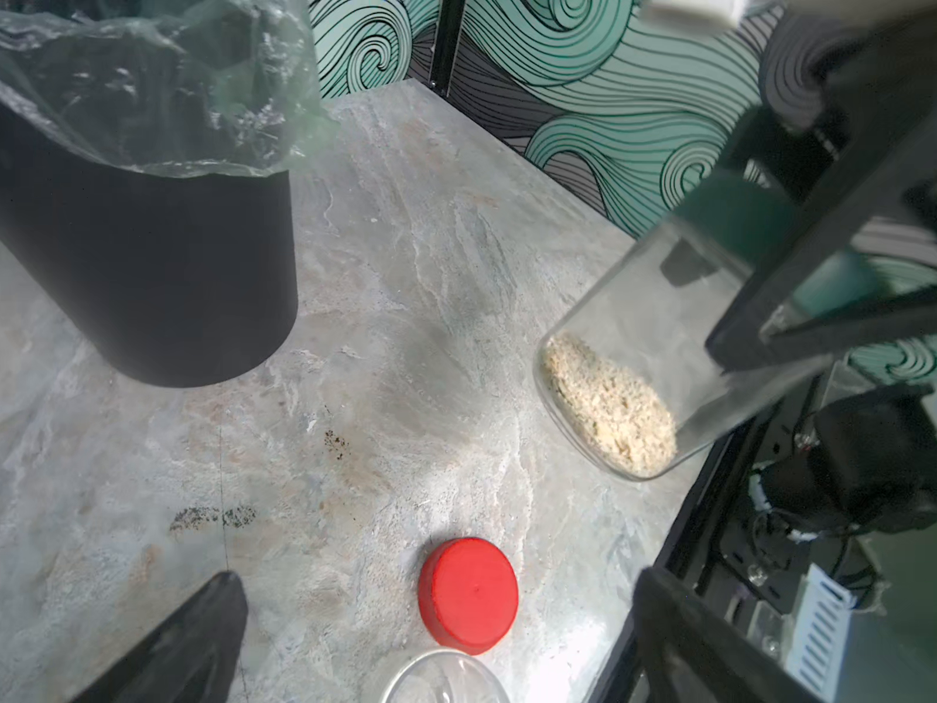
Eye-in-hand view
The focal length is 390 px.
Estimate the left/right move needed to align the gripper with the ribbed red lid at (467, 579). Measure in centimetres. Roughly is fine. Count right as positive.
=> 2
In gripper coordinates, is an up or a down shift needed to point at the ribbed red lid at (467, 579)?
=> down
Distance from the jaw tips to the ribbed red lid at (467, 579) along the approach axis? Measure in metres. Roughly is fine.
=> 0.12
